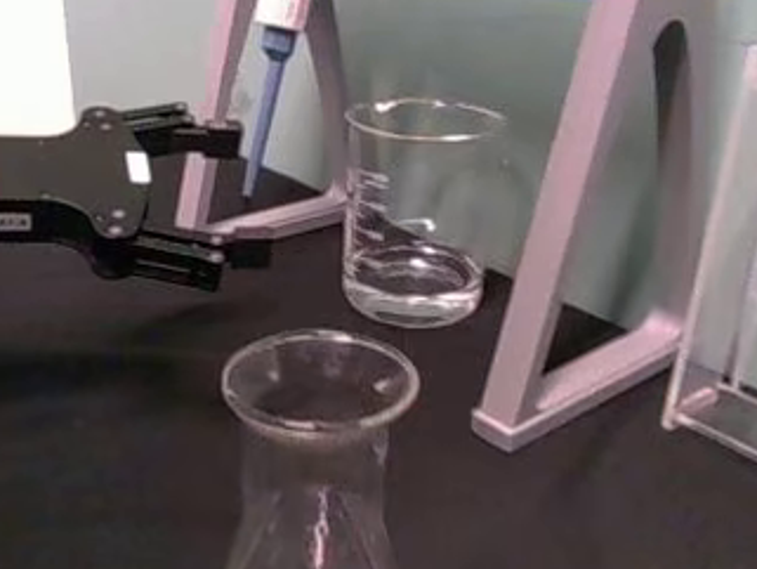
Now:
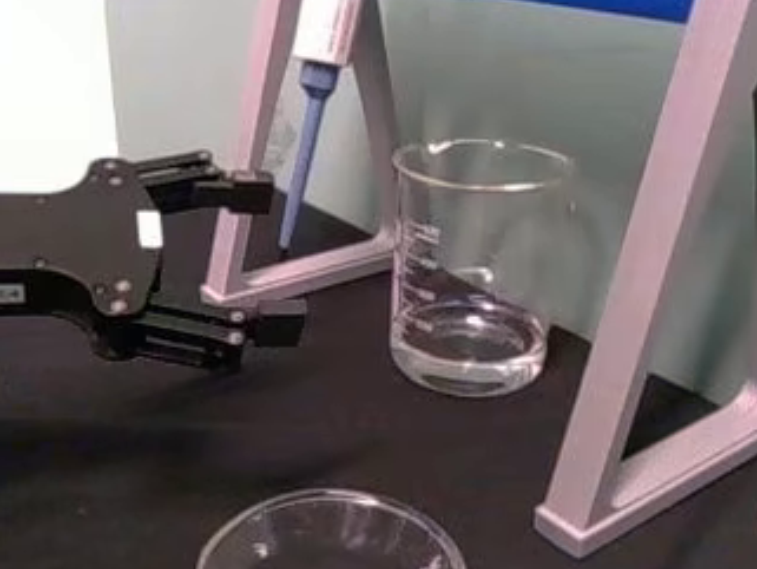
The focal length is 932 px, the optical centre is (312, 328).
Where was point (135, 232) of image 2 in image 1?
[126, 170]
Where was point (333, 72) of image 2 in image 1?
[291, 36]
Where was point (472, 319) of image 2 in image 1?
[416, 262]
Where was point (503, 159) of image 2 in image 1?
[442, 116]
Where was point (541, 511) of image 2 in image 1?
[476, 413]
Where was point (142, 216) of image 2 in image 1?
[131, 156]
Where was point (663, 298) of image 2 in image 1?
[577, 225]
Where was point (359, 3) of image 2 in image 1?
out of view
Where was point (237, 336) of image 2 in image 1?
[217, 256]
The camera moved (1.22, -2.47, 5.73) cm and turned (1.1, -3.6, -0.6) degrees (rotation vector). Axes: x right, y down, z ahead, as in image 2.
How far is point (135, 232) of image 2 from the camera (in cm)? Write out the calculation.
Match in image 1: (126, 170)
Lens distortion: small
With the camera's turn undone = (126, 170) rotated by (-1.1, 3.6, 0.6) degrees = (188, 188)
Disparity in x = 188 − 135 = 53 px
Pixels from centre = 188 − 312 = -124 px
Depth = (focal length × move right − pixels from centre × move ahead) / disparity = (932 × 1.22 − (-124) × 5.73) / 53 = (1137.04 − (-710.52)) / 53 = 1847.56 / 53 = 34.9 cm
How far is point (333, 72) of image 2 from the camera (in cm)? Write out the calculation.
Match in image 1: (291, 36)
Lens distortion: small
With the camera's turn undone = (291, 36) rotated by (-1.1, 3.6, 0.6) degrees = (352, 55)
Disparity in x = 352 − 333 = 19 px
Pixels from centre = 352 − 312 = 40 px
Depth = (focal length × move right − pixels from centre × move ahead) / disparity = (932 × 1.22 − 40 × 5.73) / 19 = (1137.04 − 229.2) / 19 = 907.84 / 19 = 47.8 cm
